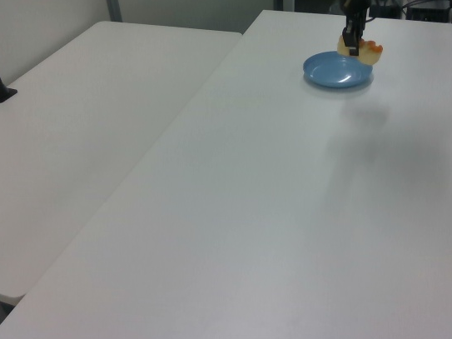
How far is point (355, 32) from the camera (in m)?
1.226
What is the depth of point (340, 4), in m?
1.183
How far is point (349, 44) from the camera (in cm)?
123.0
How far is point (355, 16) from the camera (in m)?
1.185
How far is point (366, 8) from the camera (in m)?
1.174
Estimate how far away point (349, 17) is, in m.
1.186
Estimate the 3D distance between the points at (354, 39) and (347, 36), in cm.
1.9
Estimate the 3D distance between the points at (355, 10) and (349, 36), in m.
0.060
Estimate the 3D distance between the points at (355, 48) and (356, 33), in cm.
4.1
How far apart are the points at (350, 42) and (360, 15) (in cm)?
6.9
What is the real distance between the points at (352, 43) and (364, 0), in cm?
10.9
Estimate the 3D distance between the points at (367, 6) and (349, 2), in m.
0.046
